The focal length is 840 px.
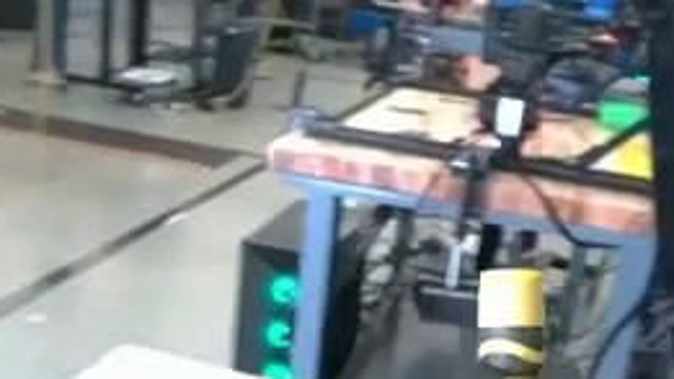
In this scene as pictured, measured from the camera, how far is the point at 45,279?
3008 millimetres

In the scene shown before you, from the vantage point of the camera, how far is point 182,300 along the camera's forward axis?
294.7cm

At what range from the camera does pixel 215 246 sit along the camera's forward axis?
138.83 inches

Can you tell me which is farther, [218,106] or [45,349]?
[218,106]

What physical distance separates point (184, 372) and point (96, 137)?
4543 millimetres

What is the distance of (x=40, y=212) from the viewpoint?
368.4cm

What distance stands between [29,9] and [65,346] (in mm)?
3421

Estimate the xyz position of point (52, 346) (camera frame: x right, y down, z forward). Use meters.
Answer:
(-0.820, 0.464, 2.525)

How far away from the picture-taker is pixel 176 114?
18.236 ft

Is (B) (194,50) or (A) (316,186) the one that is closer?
(A) (316,186)

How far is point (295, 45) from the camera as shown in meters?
5.439

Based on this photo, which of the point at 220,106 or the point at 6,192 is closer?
the point at 6,192

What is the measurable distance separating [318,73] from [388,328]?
318.1 centimetres

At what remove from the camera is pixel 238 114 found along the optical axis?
5652mm

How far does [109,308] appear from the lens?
9.255ft

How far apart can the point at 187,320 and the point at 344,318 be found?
3.015 ft

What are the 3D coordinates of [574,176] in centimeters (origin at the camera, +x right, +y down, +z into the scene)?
(44.7, -2.5, 153.7)
